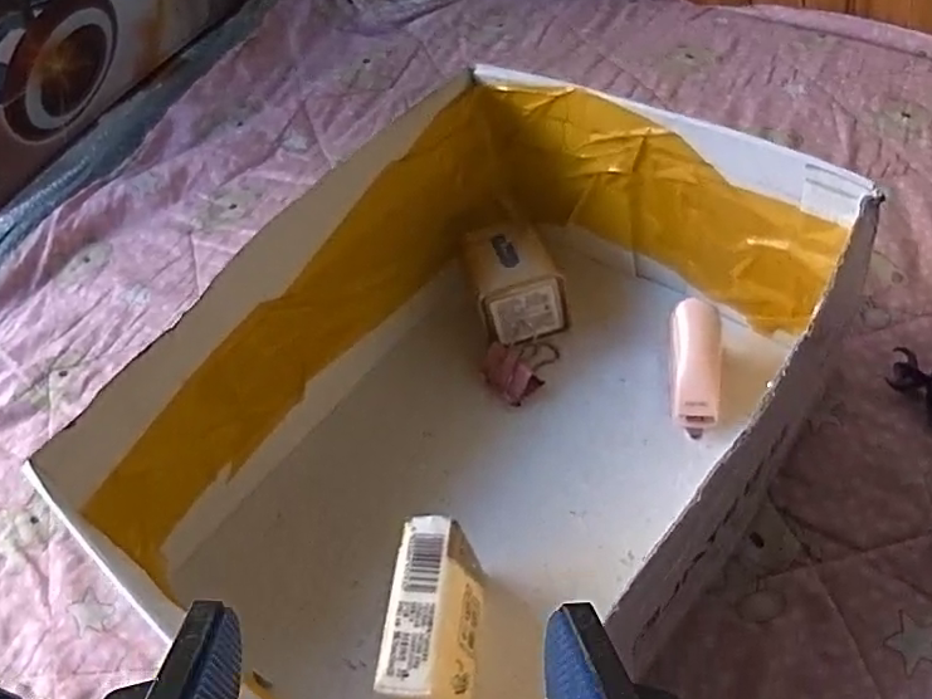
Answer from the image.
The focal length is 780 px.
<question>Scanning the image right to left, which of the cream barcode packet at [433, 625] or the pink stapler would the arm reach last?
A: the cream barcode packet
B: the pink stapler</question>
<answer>A: the cream barcode packet</answer>
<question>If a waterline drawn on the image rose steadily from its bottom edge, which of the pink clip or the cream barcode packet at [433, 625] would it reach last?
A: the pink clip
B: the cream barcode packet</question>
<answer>A: the pink clip</answer>
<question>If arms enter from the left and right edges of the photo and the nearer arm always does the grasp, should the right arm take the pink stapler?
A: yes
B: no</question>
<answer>A: yes</answer>
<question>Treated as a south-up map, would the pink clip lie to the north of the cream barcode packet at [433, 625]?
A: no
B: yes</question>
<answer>A: no</answer>
